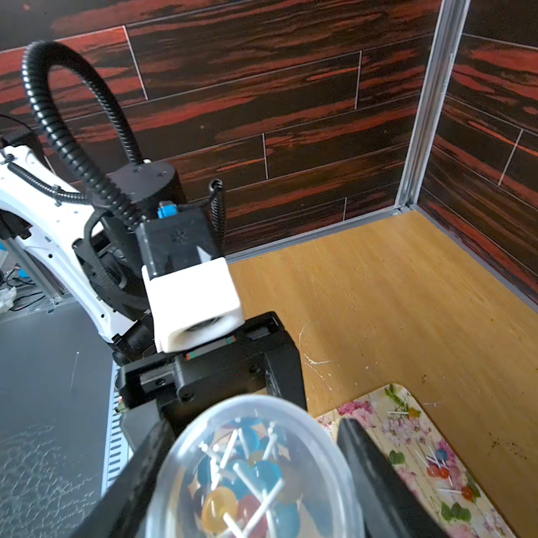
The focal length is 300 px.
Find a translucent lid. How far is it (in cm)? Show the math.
Pixel: (282, 497)
Endpoints: (162, 466), (347, 466)
Span in the image = 347 - 162 = 185 px
True span ≈ 4.7 cm
Depth = focal length · true span / span in the image = 300 · 4.7 / 185 = 7.6 cm
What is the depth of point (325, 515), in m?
0.077
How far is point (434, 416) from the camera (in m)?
0.480
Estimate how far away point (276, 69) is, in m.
0.611
